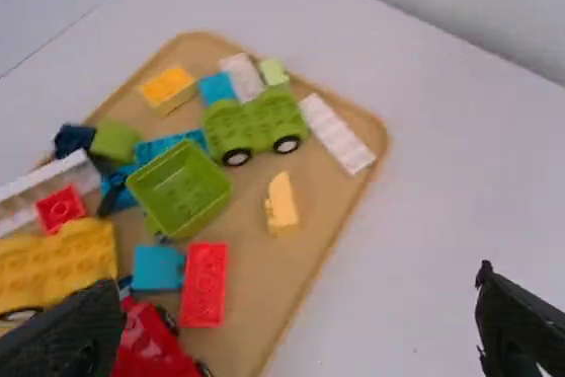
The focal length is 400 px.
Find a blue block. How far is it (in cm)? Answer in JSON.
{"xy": [159, 267], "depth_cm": 30.2}
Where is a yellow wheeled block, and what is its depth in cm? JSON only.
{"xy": [52, 265], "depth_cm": 30.3}
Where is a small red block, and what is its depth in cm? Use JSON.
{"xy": [60, 208], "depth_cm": 32.9}
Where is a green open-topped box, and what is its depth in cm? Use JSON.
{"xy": [180, 190], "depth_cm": 33.7}
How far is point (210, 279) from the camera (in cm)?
31.5
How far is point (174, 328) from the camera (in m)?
0.288
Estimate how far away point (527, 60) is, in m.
0.485
